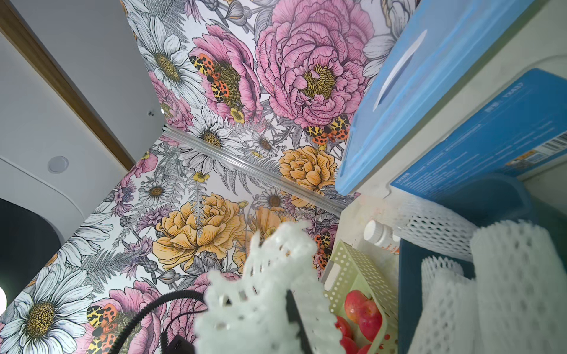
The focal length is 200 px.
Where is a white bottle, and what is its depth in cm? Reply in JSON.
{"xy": [379, 232], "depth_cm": 37.7}
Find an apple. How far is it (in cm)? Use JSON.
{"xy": [347, 333], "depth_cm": 42.2}
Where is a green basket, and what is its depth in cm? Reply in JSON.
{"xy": [355, 260], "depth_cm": 41.2}
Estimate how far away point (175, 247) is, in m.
0.774
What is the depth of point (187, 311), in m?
0.681
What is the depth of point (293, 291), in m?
0.092
